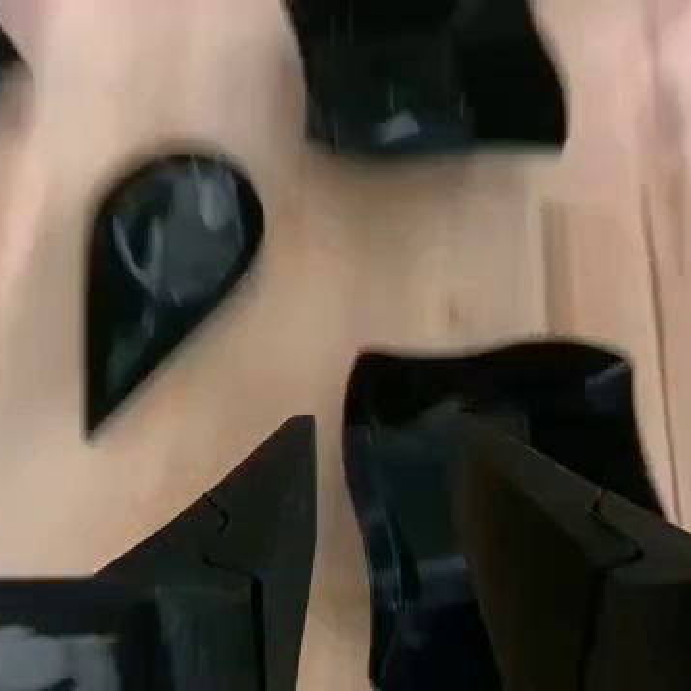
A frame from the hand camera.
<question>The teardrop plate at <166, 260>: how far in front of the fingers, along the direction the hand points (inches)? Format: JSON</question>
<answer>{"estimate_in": 3.4}</answer>
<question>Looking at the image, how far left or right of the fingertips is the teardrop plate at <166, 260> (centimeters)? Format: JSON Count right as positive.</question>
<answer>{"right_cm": -6.1}</answer>
